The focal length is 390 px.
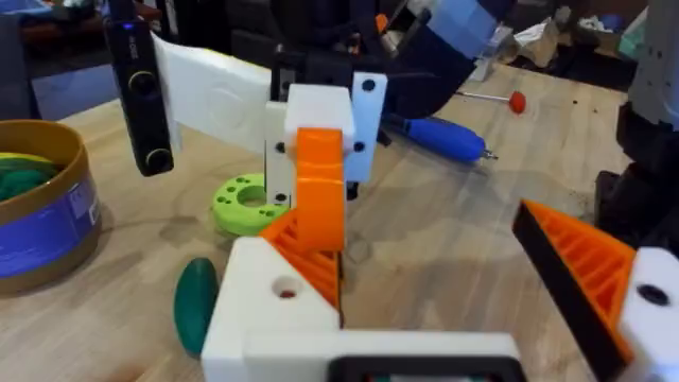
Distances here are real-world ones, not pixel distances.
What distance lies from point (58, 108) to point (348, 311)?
1.458 meters

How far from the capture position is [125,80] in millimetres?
254

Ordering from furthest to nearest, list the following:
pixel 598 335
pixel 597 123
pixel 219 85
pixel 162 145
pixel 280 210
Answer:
pixel 597 123 → pixel 280 210 → pixel 162 145 → pixel 219 85 → pixel 598 335

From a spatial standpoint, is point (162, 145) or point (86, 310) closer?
point (162, 145)

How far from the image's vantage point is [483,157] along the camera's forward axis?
1.816ft

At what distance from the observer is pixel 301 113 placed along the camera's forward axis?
0.181 metres

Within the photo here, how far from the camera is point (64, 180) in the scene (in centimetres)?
30.3

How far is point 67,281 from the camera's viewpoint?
339mm

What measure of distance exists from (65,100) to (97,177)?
3.762 feet

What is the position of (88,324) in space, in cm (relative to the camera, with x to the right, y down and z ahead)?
(-19.9, 10.4, 31.0)

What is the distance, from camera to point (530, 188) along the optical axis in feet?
1.654

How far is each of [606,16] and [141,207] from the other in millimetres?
1733

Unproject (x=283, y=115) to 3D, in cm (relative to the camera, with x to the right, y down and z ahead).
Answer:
(-3.0, -4.5, 21.9)

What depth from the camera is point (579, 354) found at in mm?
318

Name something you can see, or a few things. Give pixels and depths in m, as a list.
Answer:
- red-handled rod [515, 101]: 0.686 m
- lime-green disc [246, 202]: 0.437 m
- dark green vegetable [194, 302]: 0.297 m

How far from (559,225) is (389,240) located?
0.871 ft

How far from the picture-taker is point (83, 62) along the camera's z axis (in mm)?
1382

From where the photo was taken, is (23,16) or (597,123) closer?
(597,123)
